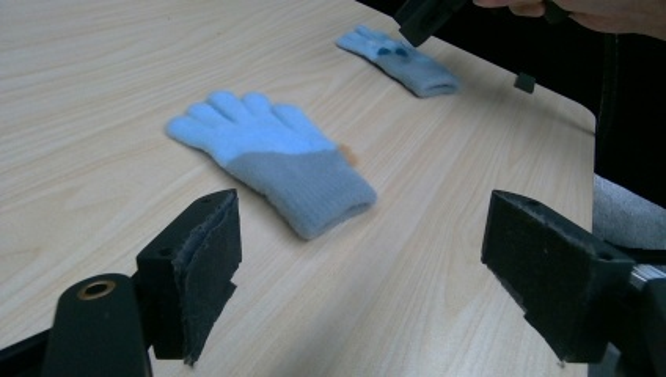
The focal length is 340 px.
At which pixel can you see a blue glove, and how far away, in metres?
(275,162), 0.192 metres

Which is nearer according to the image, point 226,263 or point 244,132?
point 226,263

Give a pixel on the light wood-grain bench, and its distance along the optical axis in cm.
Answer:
(96,71), 24.0 cm

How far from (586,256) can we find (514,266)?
2.1 centimetres

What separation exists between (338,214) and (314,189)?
0.018 metres

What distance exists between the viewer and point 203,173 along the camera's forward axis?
197mm

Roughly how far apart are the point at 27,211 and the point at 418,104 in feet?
0.917

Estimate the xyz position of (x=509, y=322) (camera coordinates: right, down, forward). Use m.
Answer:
(0.090, 0.068, 0.172)

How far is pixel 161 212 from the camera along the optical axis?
173 millimetres

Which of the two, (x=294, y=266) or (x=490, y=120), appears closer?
(x=294, y=266)

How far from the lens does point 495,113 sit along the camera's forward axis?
32.7 centimetres

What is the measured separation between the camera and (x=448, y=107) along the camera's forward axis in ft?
1.037

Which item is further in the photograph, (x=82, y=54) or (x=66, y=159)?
(x=82, y=54)

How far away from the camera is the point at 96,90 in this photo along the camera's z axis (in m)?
0.227

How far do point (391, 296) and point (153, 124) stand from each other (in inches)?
6.99

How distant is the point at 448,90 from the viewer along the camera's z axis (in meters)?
0.332

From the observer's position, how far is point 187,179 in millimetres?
191

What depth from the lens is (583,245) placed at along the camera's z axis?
6.7 cm

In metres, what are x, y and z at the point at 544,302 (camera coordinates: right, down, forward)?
(0.047, 0.025, 0.076)
